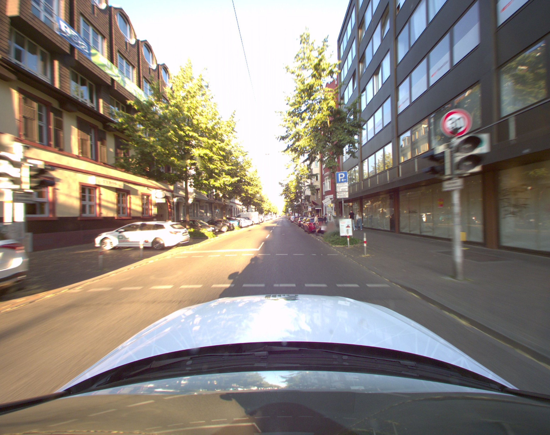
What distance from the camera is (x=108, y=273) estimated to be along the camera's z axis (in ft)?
20.3

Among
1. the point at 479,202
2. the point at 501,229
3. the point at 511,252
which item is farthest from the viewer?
the point at 479,202

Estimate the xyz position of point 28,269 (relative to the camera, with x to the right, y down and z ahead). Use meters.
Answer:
(-5.13, 1.08, 4.22)

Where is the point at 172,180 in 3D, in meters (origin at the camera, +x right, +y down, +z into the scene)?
(-8.13, -2.69, 15.70)

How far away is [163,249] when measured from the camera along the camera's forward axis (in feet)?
34.5

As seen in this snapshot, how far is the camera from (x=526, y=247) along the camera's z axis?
6367 millimetres

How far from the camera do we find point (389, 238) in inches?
459

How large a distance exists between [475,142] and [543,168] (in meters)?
3.35

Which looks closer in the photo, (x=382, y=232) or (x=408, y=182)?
(x=408, y=182)

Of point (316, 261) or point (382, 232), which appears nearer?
point (316, 261)

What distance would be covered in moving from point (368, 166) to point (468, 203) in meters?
10.2

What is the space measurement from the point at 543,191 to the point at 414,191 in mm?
5828

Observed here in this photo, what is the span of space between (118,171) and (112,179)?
1.08 m

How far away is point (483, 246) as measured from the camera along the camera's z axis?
7751mm

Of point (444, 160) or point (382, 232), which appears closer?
point (444, 160)

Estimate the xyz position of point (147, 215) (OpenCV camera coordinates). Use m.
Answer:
(-12.18, -0.04, 19.04)

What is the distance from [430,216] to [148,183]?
2178cm

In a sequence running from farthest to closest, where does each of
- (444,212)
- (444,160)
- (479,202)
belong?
(444,212) → (479,202) → (444,160)

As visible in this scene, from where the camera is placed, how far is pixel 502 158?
571 cm

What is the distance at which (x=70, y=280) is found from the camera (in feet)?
17.8

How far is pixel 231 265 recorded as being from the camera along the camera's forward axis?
6.61 m

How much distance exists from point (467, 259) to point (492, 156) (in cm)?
304

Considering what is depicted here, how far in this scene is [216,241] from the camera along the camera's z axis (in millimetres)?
14182
